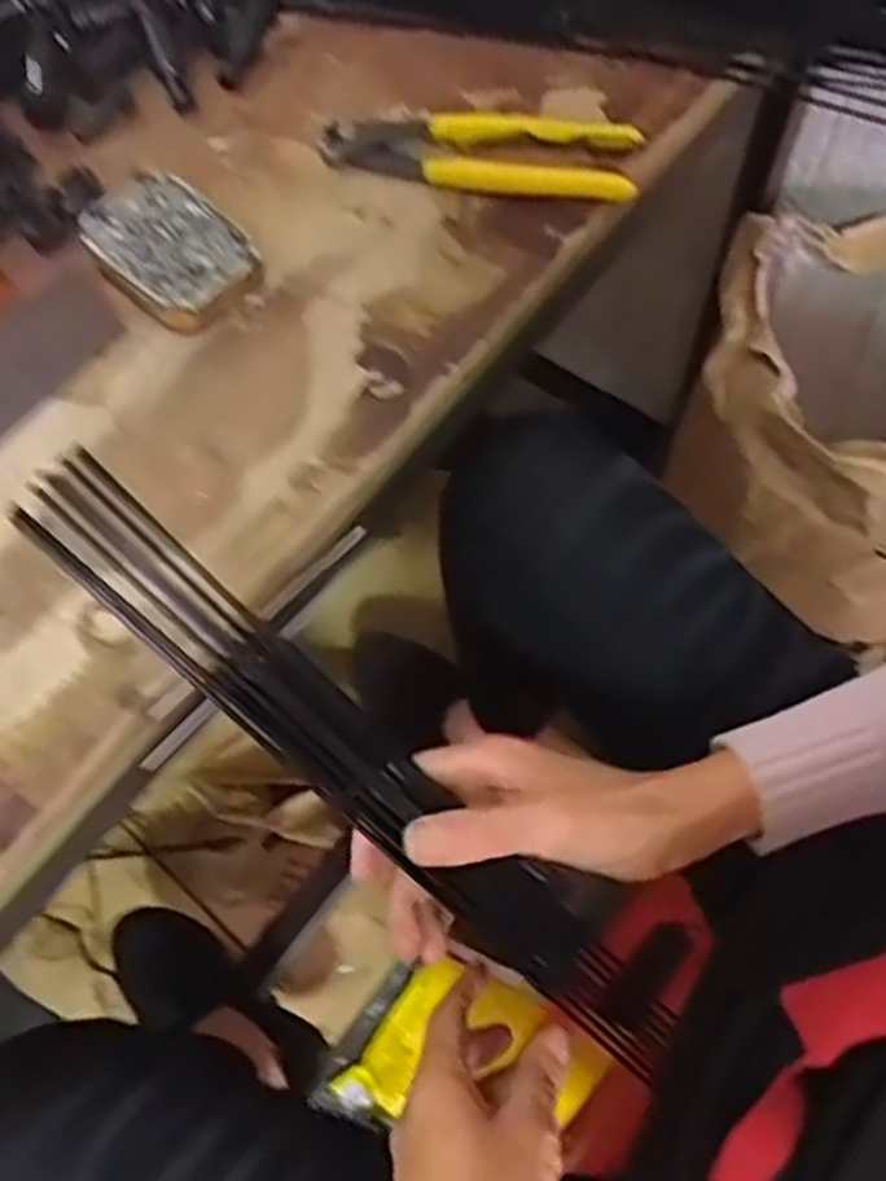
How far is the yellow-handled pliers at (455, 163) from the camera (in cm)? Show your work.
Edge pixels: (320, 151), (628, 178)
Actual size parallel to the image plane ~ 16.3 cm
Size in the image = sqrt((628 - 320)**2 + (178 - 151)**2) = 309 px
Focal length ~ 930 px
Depth = focal length * actual size / size in the image = 930 * 16.3 / 309 = 49.1 cm
